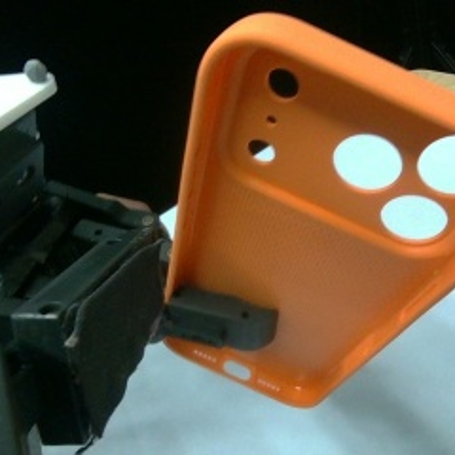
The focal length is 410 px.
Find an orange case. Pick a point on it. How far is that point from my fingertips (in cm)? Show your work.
Where the fingertips would meet: pixel (321, 250), depth ≈ 11.2 cm
Orange case: pixel (285, 243), depth ≈ 12.9 cm
Ahead = object depth − fingertip depth = 12.9 − 11.2 = 1.7 cm
Right of the fingertips ≈ -1.0 cm
Down from the fingertips ≈ -0.1 cm
Distance = √(ahead² + right² + down²) = √(1.7² + (-1.0)² + (-0.1)²) = 2.0 cm
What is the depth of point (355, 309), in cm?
14.0
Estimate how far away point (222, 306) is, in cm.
15.1
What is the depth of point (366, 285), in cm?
13.0
